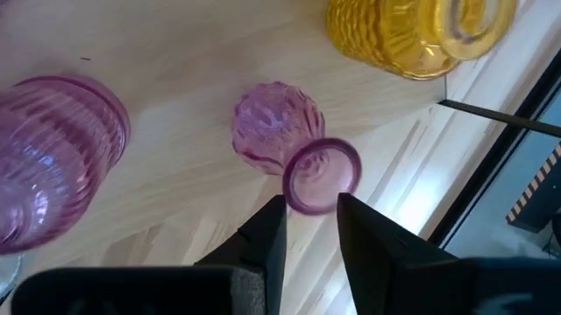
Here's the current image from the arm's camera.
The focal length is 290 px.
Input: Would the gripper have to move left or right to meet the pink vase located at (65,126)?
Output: left
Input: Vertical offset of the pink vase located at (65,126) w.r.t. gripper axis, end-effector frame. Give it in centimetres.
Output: up: 2.5 centimetres
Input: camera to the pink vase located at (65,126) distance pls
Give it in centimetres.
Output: 12.3 centimetres
